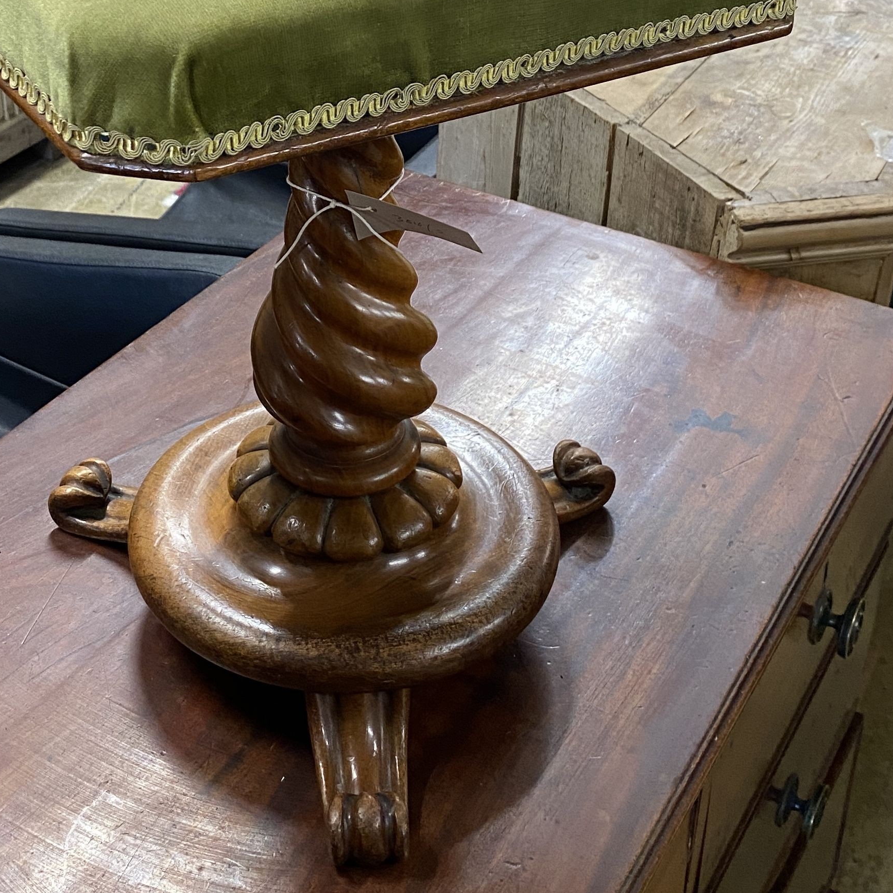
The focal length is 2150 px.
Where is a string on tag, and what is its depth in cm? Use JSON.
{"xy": [333, 206], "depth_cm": 95.1}
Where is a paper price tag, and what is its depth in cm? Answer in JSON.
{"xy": [400, 221], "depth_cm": 95.1}
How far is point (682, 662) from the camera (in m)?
1.047
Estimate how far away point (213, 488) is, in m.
1.075
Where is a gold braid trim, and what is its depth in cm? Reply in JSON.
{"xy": [347, 105], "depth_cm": 84.7}
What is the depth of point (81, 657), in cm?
104.9
